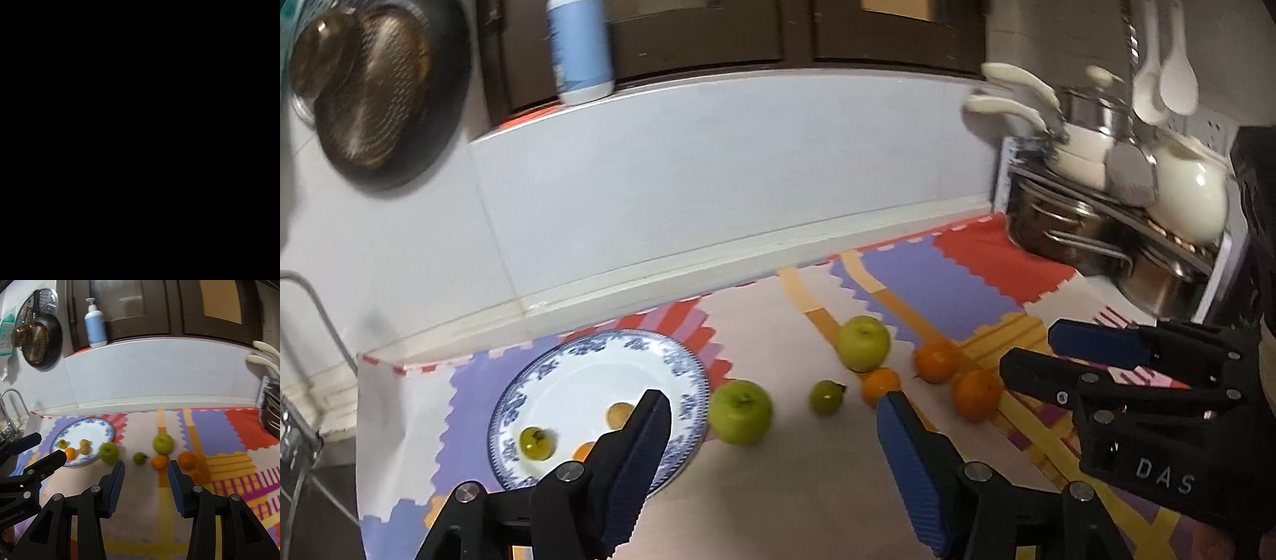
Which one is more distant from the lens: the blue-and-white plate @ (93, 428) or the colourful patterned mat @ (241, 473)? The farther one is the blue-and-white plate.
Need to know how much deeper the pump bottle @ (95, 326) is than the green apple @ (109, 452). Close to 4.2 cm.
Point (140, 464) or point (125, 351), which one's closer? That would be point (140, 464).
Who's farther from the camera here, point (128, 321) or the small green fruit @ (140, 458)? Point (128, 321), it's more distant.
Along the camera's depth axis, how much farther is point (212, 465) than point (90, 495)? Just about 18.6 cm.
From where this photo was taken, how far away is point (233, 359)? I'd say 31.6 cm.
